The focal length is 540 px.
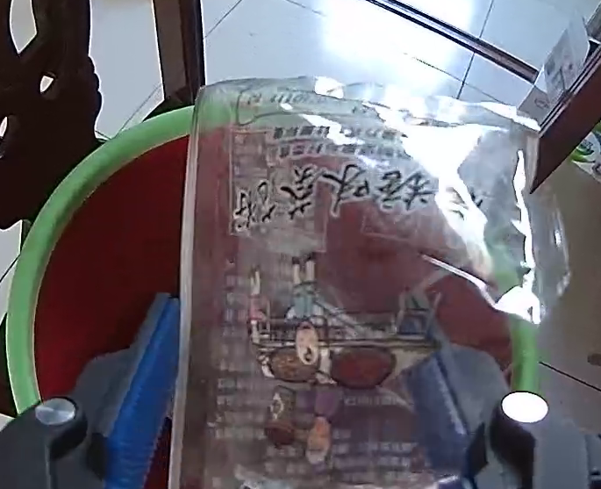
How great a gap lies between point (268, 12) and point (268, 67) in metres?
0.19

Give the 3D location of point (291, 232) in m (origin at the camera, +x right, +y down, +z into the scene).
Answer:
(-0.002, -0.003, 0.133)

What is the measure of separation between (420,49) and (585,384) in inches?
35.08

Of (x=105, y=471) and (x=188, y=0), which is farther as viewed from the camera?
(x=188, y=0)

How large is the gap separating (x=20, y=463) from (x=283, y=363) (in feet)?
0.23

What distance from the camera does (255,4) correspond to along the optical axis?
4.142 ft

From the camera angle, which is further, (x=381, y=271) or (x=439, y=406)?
(x=381, y=271)

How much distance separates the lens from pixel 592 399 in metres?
0.94

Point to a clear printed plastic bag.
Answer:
(352, 251)

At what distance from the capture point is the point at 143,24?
46.39 inches

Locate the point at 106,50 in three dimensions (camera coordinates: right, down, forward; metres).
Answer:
(-0.448, -0.435, 1.127)

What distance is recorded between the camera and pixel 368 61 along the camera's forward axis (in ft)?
4.08

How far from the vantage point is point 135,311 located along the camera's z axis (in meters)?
0.35

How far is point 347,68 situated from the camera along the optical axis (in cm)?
121.8

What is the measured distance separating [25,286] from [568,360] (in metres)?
1.02

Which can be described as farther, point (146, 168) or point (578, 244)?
point (578, 244)

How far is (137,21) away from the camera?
1181 millimetres

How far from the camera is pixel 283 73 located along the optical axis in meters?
1.18
